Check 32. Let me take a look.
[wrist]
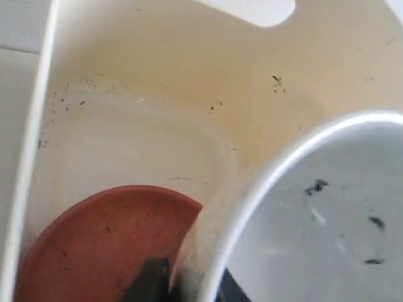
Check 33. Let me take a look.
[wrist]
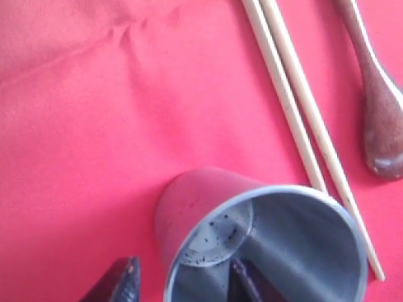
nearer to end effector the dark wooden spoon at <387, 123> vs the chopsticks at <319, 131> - The chopsticks.
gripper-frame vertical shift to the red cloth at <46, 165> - Up 1.0 centimetres.
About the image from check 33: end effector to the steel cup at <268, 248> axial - 8.4 centimetres.
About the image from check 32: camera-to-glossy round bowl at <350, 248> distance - 16.0 centimetres.
